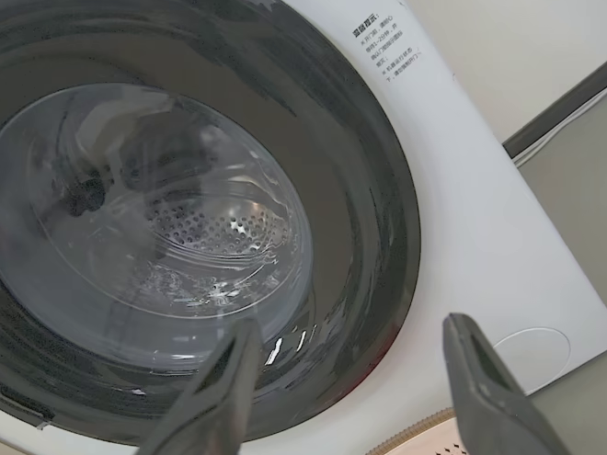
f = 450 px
deeper object, the spot at [176, 148] vs the spot at [54, 291]	The spot at [54, 291]
the spot at [567, 98]/the spot at [465, 251] closer to camera	The spot at [465, 251]
the spot at [48, 216] range from camera	46.7 cm
the spot at [226, 298] ↔ the spot at [176, 148] distance	17.5 cm
